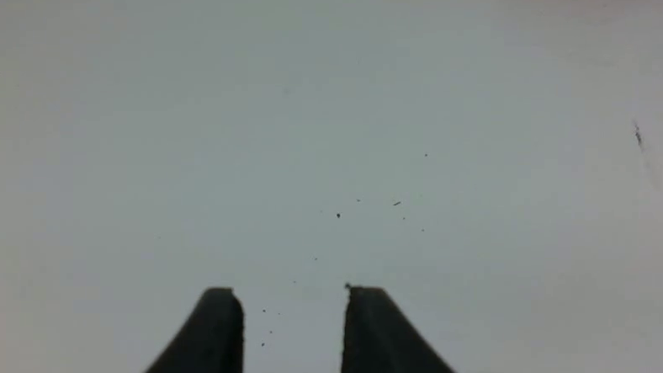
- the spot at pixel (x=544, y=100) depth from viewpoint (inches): 14.4
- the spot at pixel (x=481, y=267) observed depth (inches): 11.6
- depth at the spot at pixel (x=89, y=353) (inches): 10.8
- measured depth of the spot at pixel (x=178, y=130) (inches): 14.4
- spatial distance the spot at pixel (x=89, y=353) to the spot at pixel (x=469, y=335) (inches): 5.4
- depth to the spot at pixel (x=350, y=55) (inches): 15.9
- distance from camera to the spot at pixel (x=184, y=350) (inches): 3.7
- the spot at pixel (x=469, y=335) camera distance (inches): 10.7
